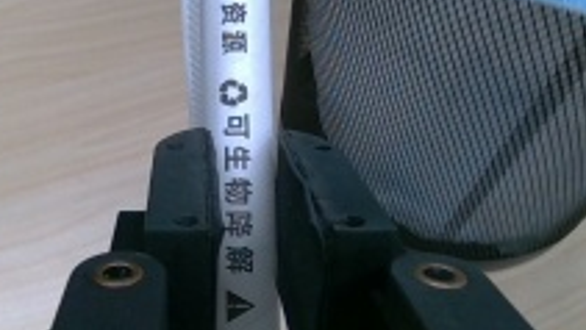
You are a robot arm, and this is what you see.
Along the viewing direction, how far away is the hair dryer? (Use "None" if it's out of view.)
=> None
Relative to the white strip seen at [234, 15], how far back does point [476, 4] sit? (Use "None" if it's out of view.)
=> roughly 11.0cm
